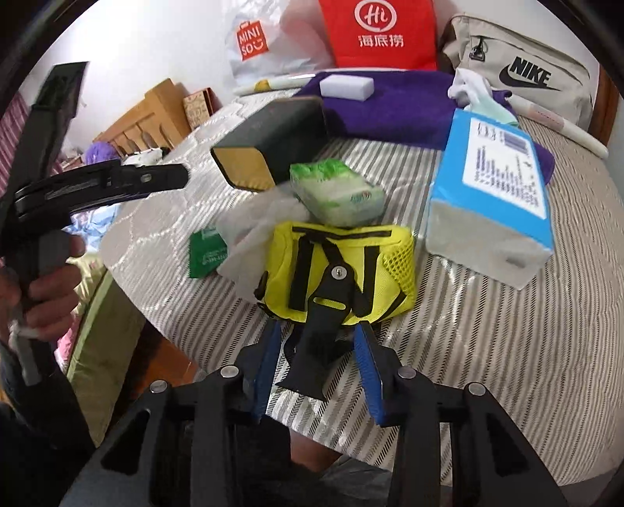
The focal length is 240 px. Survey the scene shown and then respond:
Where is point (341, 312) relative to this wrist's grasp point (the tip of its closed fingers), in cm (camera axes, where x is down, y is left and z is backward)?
(-0.7, -1.4, -1.9)

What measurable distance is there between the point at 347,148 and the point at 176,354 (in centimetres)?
98.4

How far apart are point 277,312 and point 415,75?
0.439 meters

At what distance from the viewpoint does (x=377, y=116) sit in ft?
0.773

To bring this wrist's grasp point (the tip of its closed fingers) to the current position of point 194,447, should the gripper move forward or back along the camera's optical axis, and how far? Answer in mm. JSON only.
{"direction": "back", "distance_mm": 87}

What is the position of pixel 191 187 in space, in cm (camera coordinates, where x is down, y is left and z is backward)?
(-11.4, 18.1, -30.2)

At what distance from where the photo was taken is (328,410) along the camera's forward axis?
0.439ft

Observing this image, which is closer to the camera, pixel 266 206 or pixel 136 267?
pixel 266 206

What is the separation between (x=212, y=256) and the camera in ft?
0.692

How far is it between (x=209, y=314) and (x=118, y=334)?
39.63 inches

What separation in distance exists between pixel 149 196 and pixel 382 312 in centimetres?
40.7

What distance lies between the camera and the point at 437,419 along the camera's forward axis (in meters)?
0.052

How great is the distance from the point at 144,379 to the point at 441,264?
119.5 cm

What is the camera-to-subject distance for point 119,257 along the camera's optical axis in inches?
10.71

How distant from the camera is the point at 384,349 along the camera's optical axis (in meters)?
0.092

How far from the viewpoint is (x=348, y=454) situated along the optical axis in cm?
11.6

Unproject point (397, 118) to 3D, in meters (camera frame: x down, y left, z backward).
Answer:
(-0.166, -0.091, -0.224)

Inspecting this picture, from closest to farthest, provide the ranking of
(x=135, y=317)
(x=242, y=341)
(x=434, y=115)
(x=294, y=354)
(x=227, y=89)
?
1. (x=294, y=354)
2. (x=242, y=341)
3. (x=434, y=115)
4. (x=227, y=89)
5. (x=135, y=317)

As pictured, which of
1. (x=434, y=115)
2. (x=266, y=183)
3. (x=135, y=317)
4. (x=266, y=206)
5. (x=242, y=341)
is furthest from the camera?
(x=135, y=317)

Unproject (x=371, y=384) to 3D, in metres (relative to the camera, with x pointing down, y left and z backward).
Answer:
(0.044, -0.020, -0.080)

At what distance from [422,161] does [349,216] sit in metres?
0.129

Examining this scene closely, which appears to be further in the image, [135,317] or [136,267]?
[135,317]

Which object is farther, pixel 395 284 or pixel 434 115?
pixel 434 115

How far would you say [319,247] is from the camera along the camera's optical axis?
0.571 ft

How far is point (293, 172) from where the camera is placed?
0.659ft

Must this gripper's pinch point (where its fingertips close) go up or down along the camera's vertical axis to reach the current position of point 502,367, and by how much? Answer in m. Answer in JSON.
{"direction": "down", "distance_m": 0.033}

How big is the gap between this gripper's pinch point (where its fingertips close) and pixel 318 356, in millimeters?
20
